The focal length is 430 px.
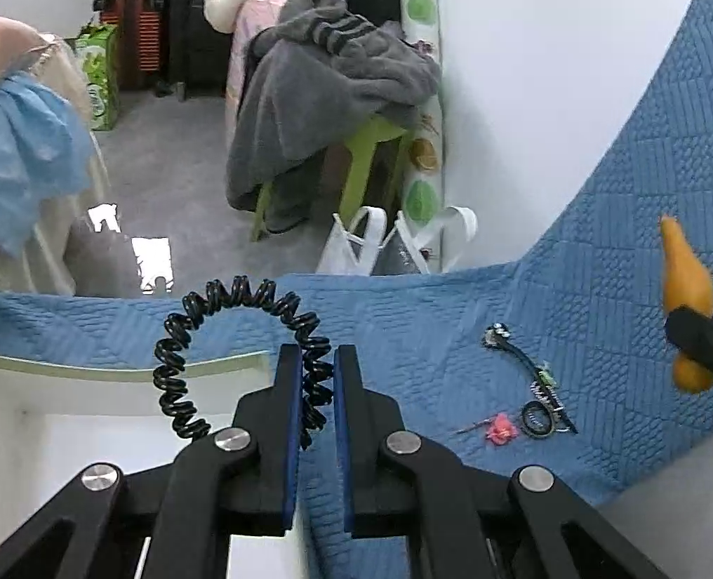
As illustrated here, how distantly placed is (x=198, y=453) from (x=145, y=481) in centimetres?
1.2

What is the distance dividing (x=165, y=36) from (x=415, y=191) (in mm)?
1149

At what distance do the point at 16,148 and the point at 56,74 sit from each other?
211 millimetres

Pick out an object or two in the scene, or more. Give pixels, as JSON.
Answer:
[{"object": "black coiled bracelet", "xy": [244, 346]}, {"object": "blue quilt", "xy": [707, 205]}]

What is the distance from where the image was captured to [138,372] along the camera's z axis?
0.268 meters

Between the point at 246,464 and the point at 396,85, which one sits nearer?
the point at 246,464

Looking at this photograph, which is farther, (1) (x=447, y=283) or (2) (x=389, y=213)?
(2) (x=389, y=213)

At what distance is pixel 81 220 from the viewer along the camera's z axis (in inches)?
38.76

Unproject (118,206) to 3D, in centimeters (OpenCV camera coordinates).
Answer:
(-65.9, -22.1, 105.4)

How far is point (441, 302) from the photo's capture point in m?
0.534

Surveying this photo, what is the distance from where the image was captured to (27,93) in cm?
45.1

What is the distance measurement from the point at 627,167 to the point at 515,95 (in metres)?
0.365

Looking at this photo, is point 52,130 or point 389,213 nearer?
point 52,130

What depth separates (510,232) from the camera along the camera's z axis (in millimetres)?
783

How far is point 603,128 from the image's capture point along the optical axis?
0.533m

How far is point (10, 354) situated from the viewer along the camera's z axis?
0.332 metres

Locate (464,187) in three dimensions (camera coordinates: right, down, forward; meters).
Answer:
(0.244, -0.222, 0.922)

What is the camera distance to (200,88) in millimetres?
1497
